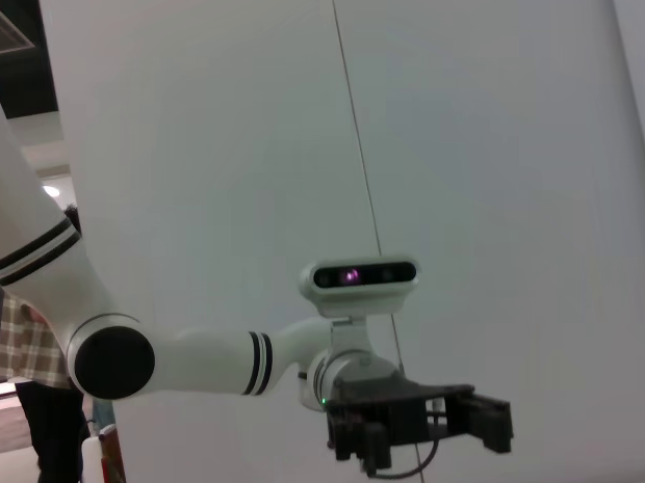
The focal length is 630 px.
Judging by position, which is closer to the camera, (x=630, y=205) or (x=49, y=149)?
(x=630, y=205)

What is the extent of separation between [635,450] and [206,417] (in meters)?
0.610

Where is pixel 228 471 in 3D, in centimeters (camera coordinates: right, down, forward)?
(-13.3, 32.6, 90.1)

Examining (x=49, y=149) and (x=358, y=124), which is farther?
(x=49, y=149)

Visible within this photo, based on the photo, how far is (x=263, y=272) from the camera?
0.912 meters

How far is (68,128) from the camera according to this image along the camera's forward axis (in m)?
0.916

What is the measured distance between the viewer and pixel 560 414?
906mm

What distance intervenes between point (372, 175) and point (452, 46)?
8.79 inches

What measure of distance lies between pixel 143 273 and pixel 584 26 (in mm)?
736

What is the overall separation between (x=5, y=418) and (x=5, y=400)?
1.266 ft

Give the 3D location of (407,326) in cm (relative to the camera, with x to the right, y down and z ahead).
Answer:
(12.3, 12.4, 91.5)

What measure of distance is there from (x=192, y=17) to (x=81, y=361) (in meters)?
0.611

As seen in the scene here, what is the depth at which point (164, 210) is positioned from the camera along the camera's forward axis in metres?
0.913

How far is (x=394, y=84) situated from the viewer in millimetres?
930

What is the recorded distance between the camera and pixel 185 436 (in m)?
0.901

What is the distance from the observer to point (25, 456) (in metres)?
3.570

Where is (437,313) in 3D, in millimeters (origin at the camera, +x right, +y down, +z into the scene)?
(167, 105, 916)

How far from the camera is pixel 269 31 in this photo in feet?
3.054

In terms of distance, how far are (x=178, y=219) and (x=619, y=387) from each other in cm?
67.6

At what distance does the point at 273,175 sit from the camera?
0.920 meters
